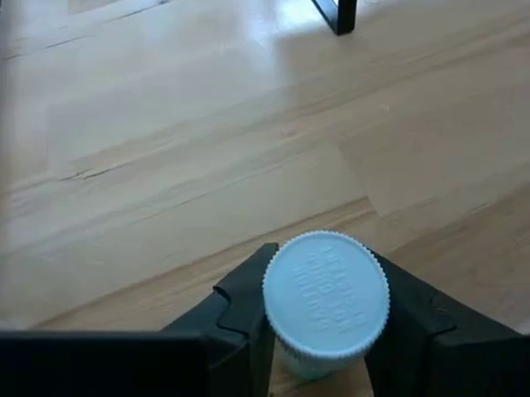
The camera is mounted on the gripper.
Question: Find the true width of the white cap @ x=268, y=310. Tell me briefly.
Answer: Around 2.5 cm, I'd say.

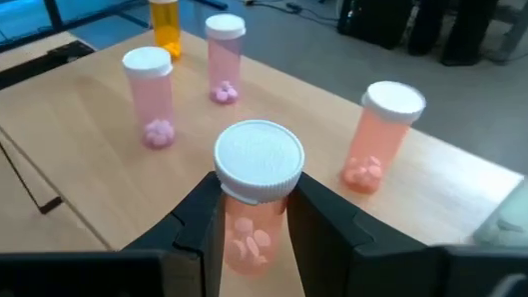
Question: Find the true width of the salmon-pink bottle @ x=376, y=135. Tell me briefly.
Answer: Around 2.4 cm, I'd say.

